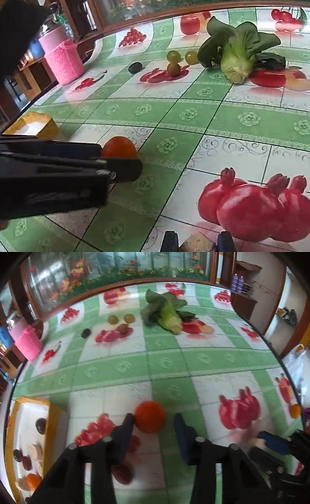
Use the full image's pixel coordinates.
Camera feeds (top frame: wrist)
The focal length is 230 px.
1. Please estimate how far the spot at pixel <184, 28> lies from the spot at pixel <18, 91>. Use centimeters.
About 467 cm.
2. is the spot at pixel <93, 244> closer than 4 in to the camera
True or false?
False.
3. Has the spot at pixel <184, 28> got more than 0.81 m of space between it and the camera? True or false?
False.
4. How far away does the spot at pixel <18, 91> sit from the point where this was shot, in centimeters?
About 412 cm.
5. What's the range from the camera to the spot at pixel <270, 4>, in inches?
About 35 in.
